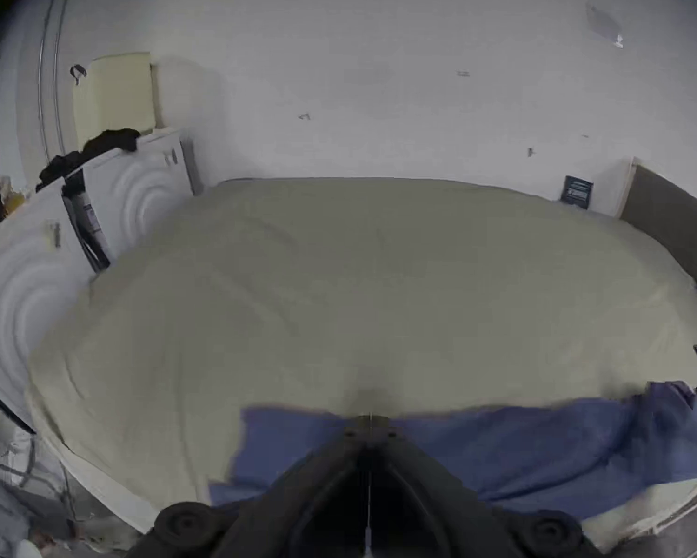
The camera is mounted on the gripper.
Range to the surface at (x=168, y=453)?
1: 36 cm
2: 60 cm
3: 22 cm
3
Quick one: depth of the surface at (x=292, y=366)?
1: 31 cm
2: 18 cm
1
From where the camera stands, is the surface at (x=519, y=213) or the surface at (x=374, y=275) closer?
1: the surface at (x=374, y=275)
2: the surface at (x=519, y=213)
1
